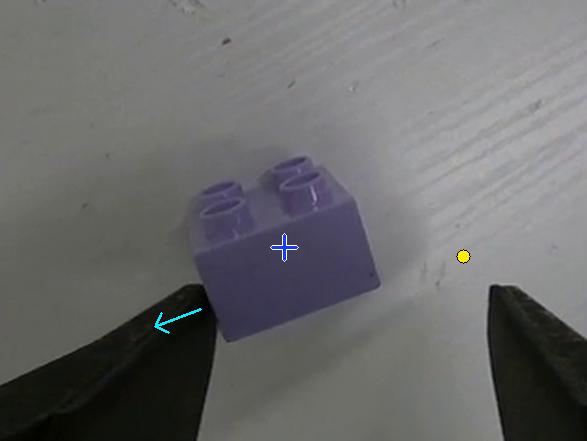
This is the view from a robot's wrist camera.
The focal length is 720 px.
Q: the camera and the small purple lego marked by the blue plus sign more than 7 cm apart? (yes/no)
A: Yes.
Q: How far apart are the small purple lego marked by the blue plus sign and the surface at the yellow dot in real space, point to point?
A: 5.8 cm.
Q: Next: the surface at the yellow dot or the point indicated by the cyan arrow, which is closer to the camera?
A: The point indicated by the cyan arrow.
